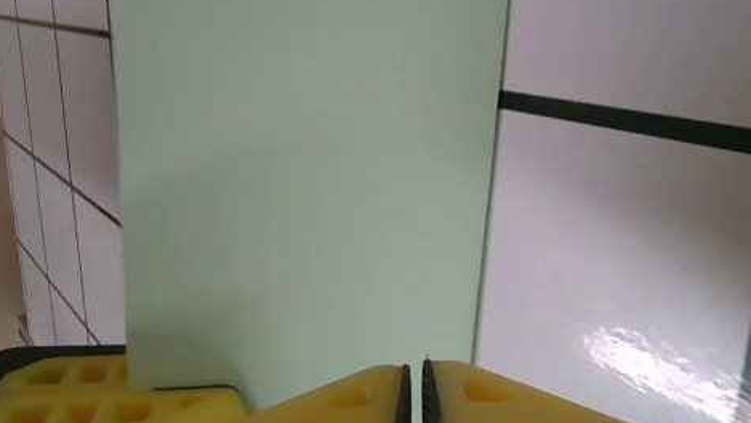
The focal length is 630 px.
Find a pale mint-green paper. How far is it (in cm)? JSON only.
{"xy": [343, 250], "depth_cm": 16.1}
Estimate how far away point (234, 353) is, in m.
0.17
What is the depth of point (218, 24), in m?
0.15
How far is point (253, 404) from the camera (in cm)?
17.3
